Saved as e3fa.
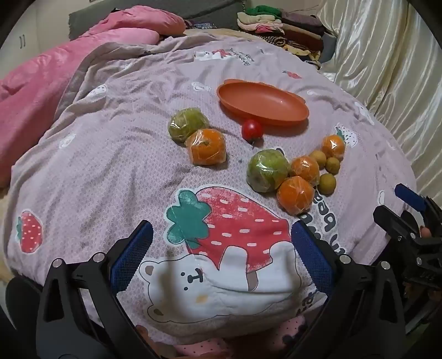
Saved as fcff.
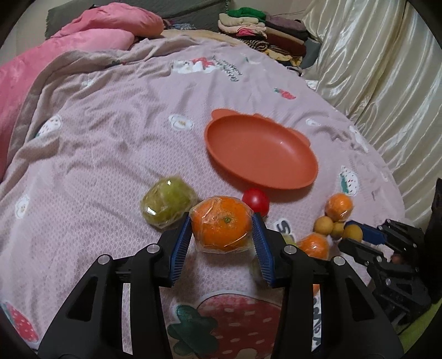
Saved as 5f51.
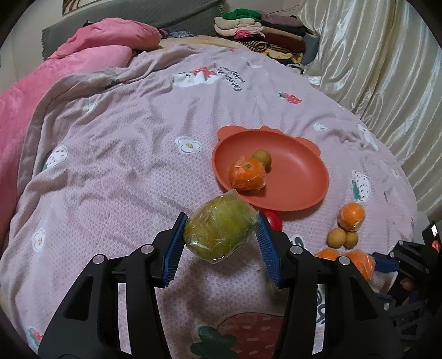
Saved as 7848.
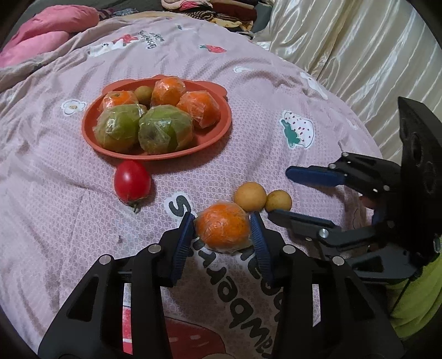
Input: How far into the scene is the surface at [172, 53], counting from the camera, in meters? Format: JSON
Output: {"value_m": 0.255}
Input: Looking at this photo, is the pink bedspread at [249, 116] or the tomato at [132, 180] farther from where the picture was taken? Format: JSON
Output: {"value": "pink bedspread"}
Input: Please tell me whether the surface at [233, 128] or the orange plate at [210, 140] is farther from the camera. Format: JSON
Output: {"value": "surface at [233, 128]"}
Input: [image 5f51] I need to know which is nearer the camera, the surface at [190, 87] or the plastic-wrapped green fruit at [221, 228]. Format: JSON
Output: {"value": "plastic-wrapped green fruit at [221, 228]"}
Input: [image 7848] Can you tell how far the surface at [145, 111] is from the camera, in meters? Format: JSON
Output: {"value_m": 0.130}
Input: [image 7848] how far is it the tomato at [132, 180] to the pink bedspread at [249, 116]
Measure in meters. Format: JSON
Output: {"value_m": 0.141}
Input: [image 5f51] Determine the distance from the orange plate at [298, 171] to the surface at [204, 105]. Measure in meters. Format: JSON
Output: {"value_m": 0.199}
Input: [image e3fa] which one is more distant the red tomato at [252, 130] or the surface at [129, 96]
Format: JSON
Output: {"value": "surface at [129, 96]"}
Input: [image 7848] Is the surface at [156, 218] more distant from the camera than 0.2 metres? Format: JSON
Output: {"value": false}
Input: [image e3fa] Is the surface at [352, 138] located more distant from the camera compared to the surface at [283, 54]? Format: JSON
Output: {"value": false}
